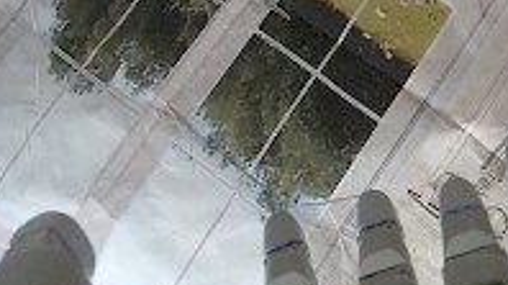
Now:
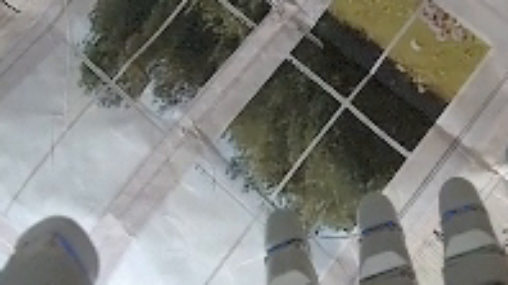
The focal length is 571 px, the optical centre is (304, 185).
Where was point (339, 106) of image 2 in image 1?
[310, 76]
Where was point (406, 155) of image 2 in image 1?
[377, 120]
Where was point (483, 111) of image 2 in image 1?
[449, 72]
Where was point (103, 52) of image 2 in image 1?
[71, 39]
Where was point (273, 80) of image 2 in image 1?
[243, 56]
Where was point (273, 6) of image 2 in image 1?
out of view
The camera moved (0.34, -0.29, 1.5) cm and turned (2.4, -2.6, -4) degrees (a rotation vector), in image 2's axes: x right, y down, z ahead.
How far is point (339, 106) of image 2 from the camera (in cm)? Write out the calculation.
Same point in image 1: (310, 76)
Lens distortion: small, but non-square pixels can throw off triangulation
Estimated depth ~ 53.5 cm
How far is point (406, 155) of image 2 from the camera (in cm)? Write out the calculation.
Same point in image 1: (377, 120)
Lens distortion: small, but non-square pixels can throw off triangulation
Estimated depth ~ 52.2 cm
